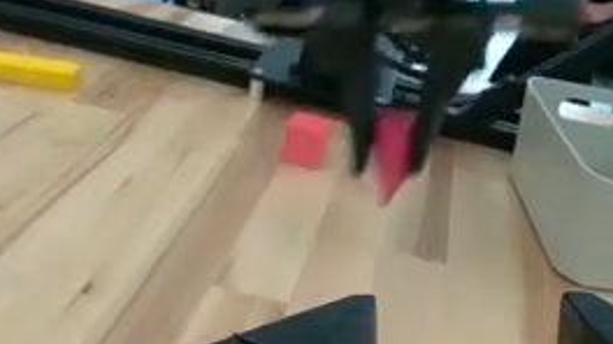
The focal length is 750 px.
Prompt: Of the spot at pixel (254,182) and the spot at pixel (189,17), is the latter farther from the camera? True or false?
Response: True

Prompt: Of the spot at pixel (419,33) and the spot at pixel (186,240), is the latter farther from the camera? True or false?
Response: True

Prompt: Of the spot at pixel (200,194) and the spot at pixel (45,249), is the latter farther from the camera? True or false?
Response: False

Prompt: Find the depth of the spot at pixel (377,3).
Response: Approx. 15.2 inches

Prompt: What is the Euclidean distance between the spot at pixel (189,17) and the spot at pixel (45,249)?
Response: Approx. 18.2 inches

